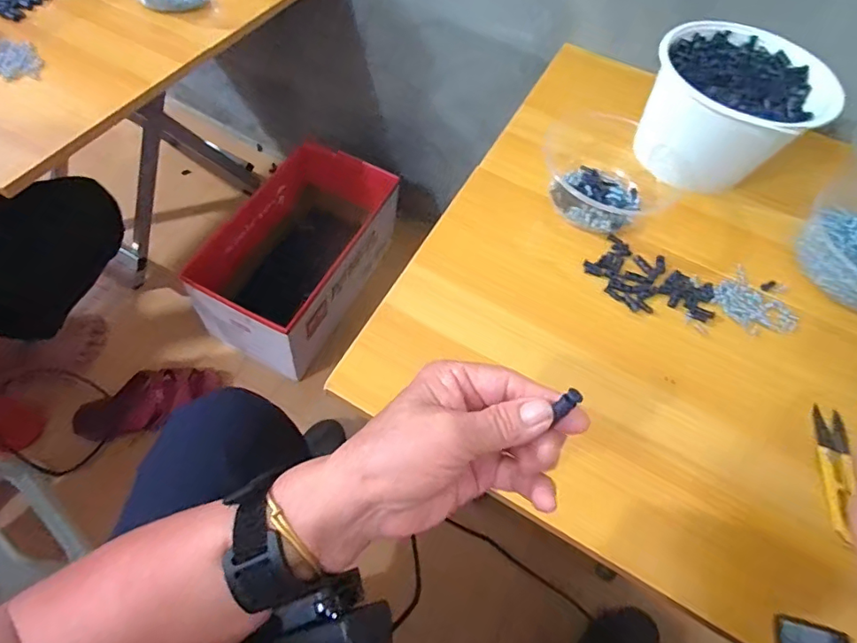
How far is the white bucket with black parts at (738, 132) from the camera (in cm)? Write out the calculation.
Endpoints: (644, 106), (844, 106)
Actual size ≈ 21.6 cm
Apparent size = 844 - 644 = 200 px
Focal length ≈ 500 px
Distance = focal length * actual size / apparent size = 500 * 21.6 / 200 = 54.0 cm
